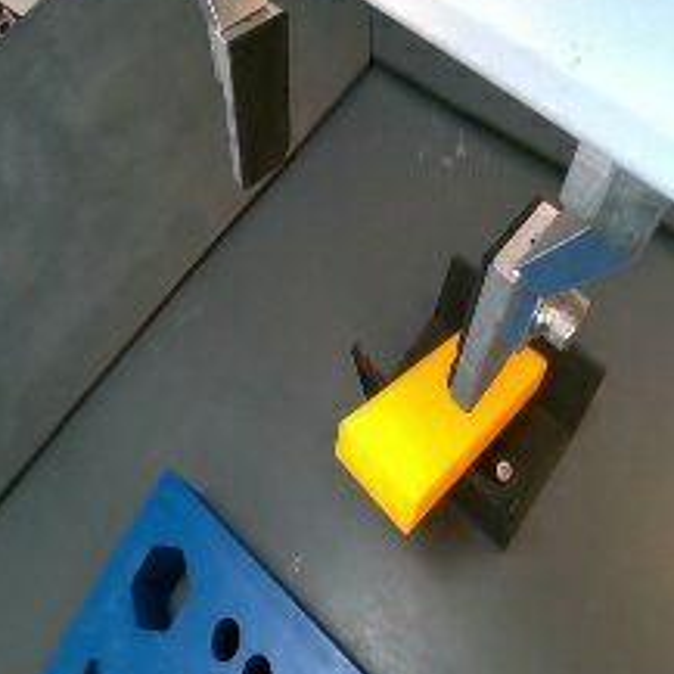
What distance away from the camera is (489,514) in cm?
28.7

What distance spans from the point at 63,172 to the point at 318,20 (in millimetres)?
267

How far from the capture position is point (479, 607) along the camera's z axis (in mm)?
308

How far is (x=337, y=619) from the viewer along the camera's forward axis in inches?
12.74

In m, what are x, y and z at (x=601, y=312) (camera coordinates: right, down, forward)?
(0.196, -0.014, 0.365)

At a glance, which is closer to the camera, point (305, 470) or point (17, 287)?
point (305, 470)

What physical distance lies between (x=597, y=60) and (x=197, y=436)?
381 mm

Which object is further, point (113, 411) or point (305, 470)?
point (113, 411)

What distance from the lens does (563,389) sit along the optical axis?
1.078 feet

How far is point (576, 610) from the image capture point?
29.6 cm

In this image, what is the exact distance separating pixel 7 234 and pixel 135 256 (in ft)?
0.338

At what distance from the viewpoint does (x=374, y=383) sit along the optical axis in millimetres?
321

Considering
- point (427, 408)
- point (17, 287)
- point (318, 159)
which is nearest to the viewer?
point (427, 408)

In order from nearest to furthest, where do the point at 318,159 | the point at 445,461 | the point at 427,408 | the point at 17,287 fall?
the point at 445,461 < the point at 427,408 < the point at 17,287 < the point at 318,159

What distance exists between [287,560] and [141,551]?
100 mm

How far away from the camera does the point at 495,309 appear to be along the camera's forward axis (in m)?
0.113

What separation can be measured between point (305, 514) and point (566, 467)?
0.183 metres

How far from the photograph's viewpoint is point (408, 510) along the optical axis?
237 mm

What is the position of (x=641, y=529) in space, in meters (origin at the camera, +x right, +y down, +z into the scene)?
(0.191, 0.091, 0.305)

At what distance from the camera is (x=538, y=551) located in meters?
0.313

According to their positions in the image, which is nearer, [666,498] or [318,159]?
[666,498]

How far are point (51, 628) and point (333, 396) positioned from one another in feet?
0.852

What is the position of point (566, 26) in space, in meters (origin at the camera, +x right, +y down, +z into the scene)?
(0.031, -0.031, 0.066)
